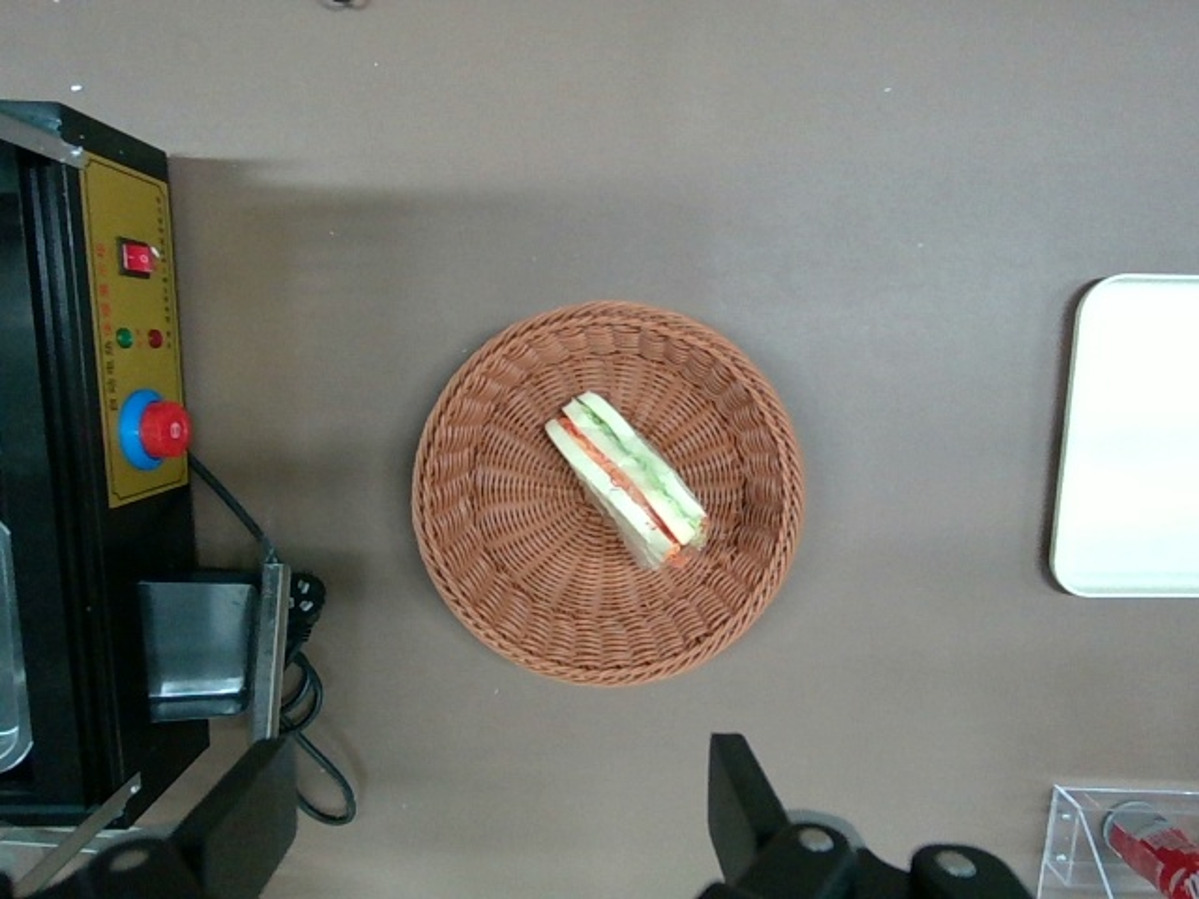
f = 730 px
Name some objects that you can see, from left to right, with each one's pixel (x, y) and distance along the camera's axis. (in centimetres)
1. brown wicker basket: [508, 538]; 58.9 cm
2. wrapped sandwich: [660, 521]; 48.7 cm
3. white tray: [1126, 525]; 60.3 cm

